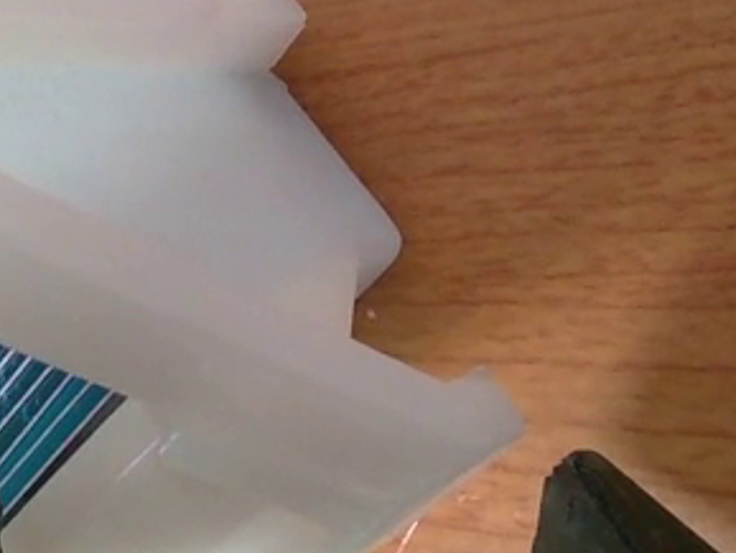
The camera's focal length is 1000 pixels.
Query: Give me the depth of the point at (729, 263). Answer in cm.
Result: around 10.1 cm
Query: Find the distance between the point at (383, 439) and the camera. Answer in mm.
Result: around 79 mm
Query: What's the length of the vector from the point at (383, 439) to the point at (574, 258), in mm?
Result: around 39 mm
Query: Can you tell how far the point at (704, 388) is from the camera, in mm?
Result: around 104 mm
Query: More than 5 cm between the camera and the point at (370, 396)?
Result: yes
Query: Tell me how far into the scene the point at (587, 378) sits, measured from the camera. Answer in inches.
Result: around 4.4 in
